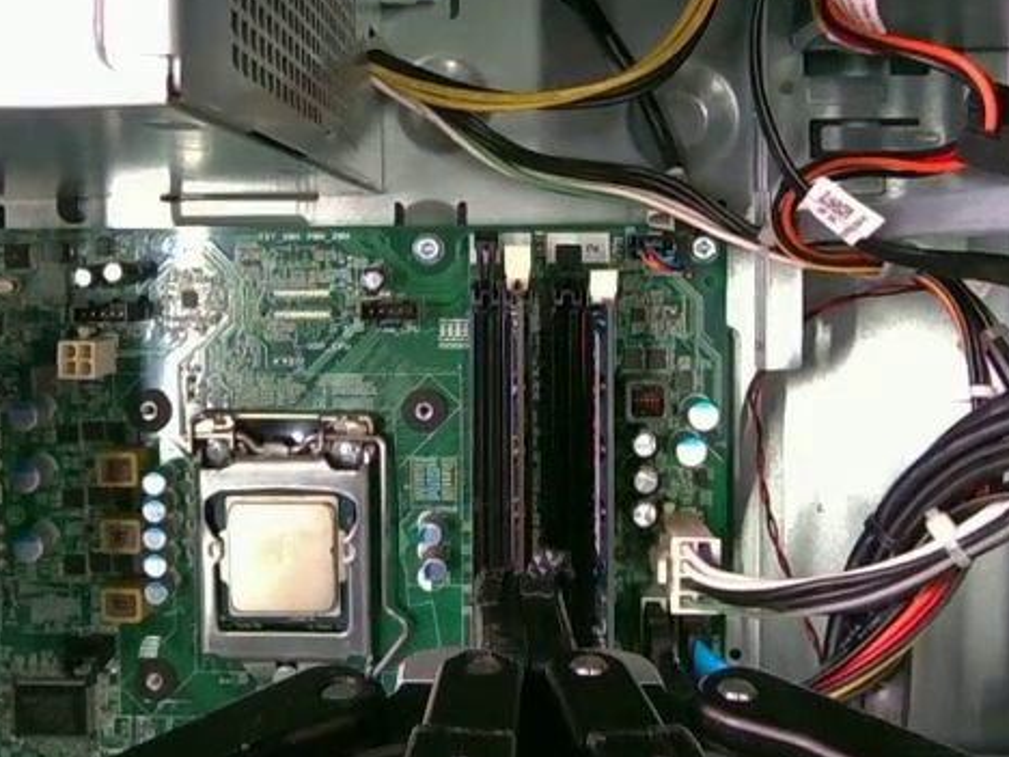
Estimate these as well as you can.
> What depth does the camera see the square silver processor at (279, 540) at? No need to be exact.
23 cm
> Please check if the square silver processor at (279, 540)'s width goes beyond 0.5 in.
yes
